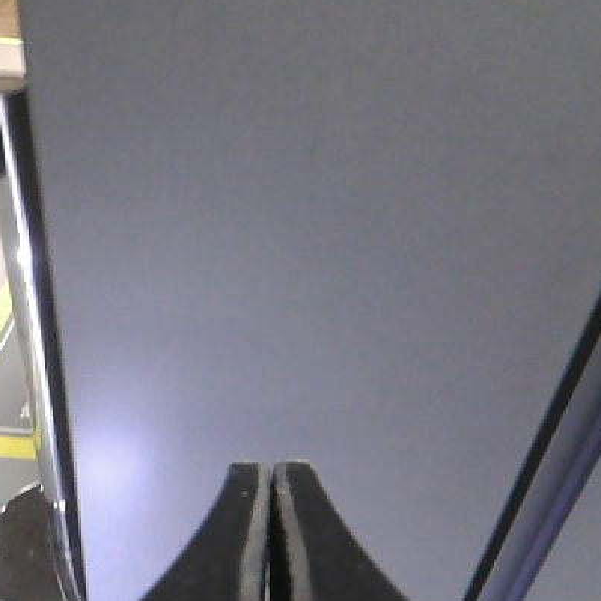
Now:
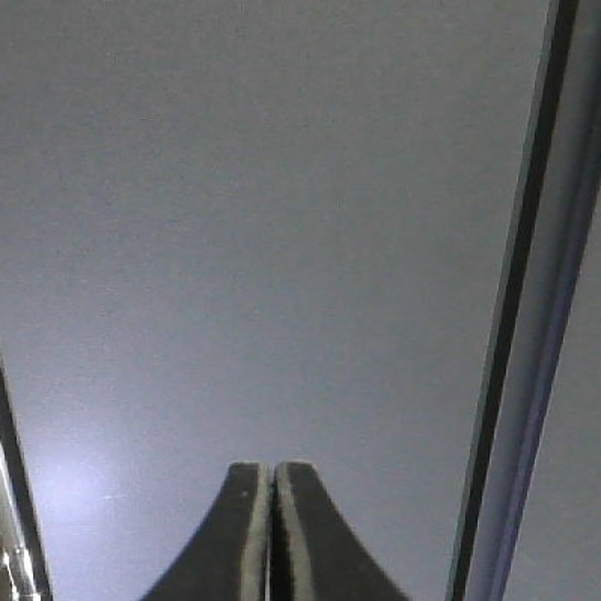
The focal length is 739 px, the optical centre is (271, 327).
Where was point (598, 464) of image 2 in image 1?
[580, 598]
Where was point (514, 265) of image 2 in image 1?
[532, 441]
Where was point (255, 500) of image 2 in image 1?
on the gripper
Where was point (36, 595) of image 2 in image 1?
[69, 553]
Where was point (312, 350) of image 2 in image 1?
[340, 483]
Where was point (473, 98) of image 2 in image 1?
[515, 326]
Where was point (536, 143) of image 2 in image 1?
[568, 359]
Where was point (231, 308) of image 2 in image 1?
[274, 446]
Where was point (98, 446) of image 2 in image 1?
[145, 527]
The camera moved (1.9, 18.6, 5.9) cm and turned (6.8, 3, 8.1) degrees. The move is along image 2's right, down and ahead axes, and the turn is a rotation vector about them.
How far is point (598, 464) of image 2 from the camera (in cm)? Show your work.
In image 1: (580, 598)
Lens distortion: small
With the camera's turn undone = (580, 598) rotated by (-6.8, -3, -8.1) degrees = (591, 649)
Parallax in y = 649 - 464 = 185 px
Pixels from centre = 649 - 327 = 322 px
Depth = (focal length · move down - pixels from centre · move ahead) / parallax = (739 · 18.6 - 322 · 5.9) / 185 = (13745.4 - 1899.8) / 185 = 11845.6 / 185 = 64.0 cm
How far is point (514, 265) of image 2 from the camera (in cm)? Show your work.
In image 1: (532, 441)
Lens distortion: small
With the camera's turn undone = (532, 441) rotated by (-6.8, -3, -8.1) degrees = (514, 494)
Parallax in y = 494 - 265 = 229 px
Pixels from centre = 494 - 327 = 167 px
Depth = (focal length · move down - pixels from centre · move ahead) / parallax = (739 · 18.6 - 167 · 5.9) / 229 = (13745.4 - 985.3) / 229 = 12760.1 / 229 = 55.7 cm
